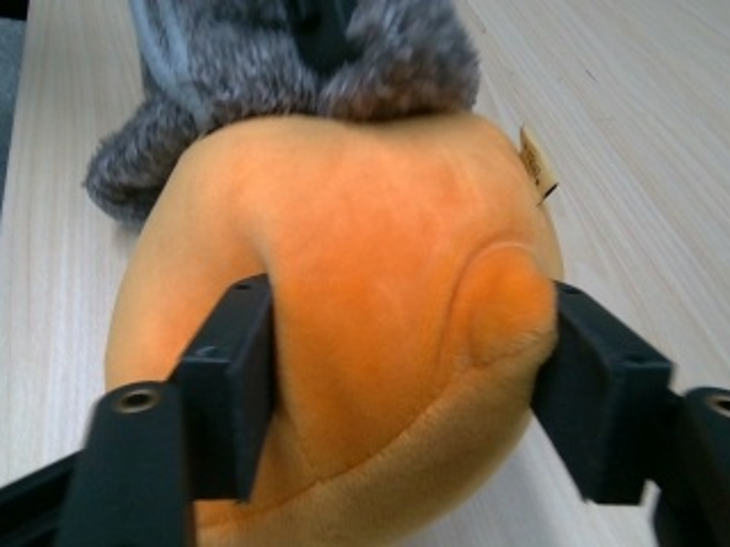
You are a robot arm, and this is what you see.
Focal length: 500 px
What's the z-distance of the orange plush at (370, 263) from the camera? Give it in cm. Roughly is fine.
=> 8 centimeters
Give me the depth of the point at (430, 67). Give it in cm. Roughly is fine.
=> 12 centimeters
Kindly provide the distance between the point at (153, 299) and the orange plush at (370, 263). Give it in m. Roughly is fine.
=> 0.05 meters
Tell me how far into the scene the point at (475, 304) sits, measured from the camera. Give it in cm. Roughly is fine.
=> 8 centimeters
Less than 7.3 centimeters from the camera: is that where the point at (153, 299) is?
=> No
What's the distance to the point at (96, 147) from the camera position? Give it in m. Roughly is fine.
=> 0.23 meters
